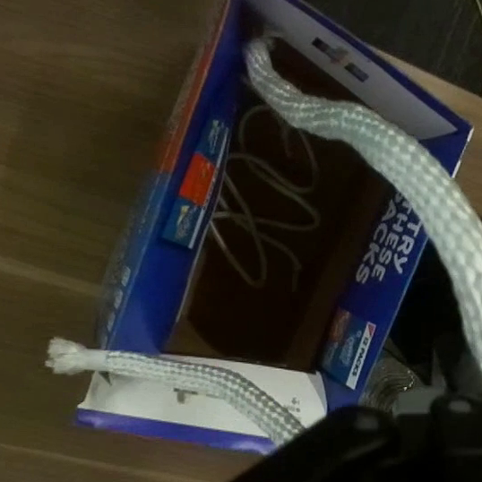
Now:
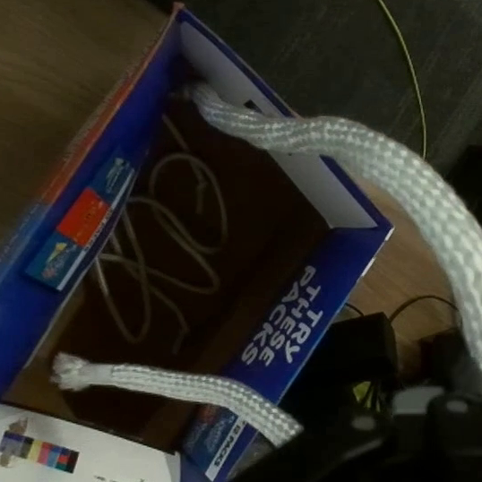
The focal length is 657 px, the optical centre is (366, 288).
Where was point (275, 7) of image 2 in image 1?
out of view
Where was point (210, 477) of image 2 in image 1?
[351, 386]
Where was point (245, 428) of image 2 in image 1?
[373, 339]
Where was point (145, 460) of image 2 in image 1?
[292, 382]
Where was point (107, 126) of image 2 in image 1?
[199, 94]
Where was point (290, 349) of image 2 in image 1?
[399, 261]
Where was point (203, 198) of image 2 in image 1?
[289, 142]
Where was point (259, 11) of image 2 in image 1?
out of view
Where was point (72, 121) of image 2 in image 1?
[159, 97]
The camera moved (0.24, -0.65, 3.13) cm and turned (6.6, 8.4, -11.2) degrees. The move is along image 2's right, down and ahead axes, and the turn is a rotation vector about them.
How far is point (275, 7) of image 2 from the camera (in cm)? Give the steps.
Match in image 1: out of view, so can't triangulate
Depth by eye ≈ 123.1 cm
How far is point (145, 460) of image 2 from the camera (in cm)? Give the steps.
Match in image 1: (292, 382)
Lens distortion: small
Without the rotation = (292, 382) rotated by (-6.6, -8.4, 11.2) degrees = (164, 438)
Disparity in y = 438 − 460 = -22 px
Pixels from centre = 438 − 288 = 150 px
Depth = (focal length × move down − pixels from centre × move ahead) / disparity = (657 × (-0.65) − 150 × 3.13) / (-22) = (-427.05 − 469.5) / (-22) = -896.55 / (-22) = 40.8 cm
